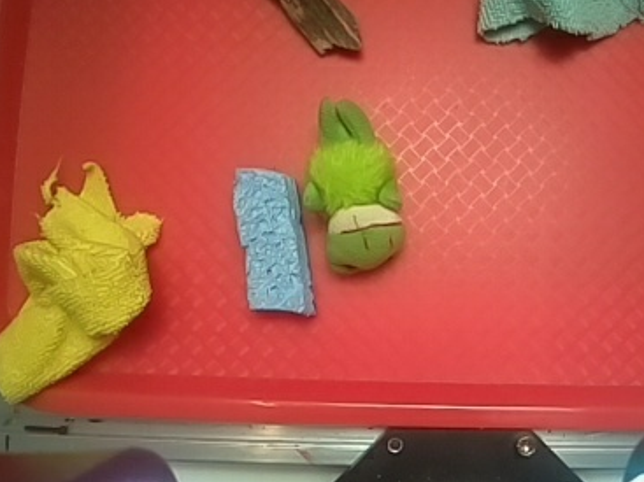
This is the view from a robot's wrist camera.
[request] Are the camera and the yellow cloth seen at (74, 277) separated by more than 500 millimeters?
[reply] no
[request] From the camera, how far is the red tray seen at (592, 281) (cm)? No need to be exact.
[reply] roughly 27 centimeters
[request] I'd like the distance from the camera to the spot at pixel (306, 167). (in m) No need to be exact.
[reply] roughly 0.29 meters
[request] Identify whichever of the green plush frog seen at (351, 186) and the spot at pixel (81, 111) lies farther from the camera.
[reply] the spot at pixel (81, 111)
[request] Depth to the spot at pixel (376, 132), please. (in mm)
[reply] roughly 293 millimeters
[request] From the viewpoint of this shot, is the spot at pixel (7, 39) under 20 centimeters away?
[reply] no
